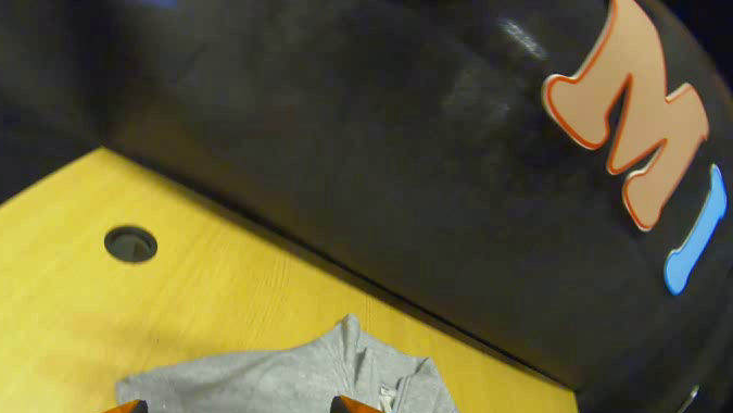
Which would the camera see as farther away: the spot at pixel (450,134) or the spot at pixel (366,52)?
the spot at pixel (450,134)
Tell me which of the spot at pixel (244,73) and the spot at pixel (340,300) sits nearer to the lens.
the spot at pixel (244,73)
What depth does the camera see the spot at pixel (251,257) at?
approximately 35.8cm
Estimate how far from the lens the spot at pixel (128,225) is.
approximately 28.5cm
